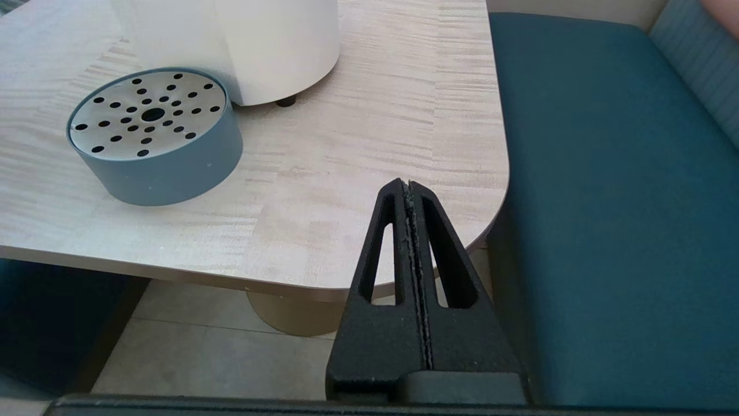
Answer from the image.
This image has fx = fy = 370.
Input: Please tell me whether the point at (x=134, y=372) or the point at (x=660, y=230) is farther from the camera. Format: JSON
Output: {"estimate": "point at (x=134, y=372)"}
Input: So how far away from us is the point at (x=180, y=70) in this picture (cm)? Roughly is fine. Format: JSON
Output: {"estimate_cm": 33}
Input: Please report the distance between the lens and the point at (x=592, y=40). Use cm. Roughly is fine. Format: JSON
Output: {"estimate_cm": 111}
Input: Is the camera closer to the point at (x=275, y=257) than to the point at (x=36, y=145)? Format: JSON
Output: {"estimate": true}
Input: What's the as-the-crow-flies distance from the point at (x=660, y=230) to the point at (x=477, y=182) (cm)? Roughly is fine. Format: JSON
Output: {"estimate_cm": 55}
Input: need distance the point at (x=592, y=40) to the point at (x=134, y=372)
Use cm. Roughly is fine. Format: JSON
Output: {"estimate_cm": 156}
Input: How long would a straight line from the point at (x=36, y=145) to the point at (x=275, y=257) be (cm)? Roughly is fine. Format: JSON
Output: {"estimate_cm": 27}
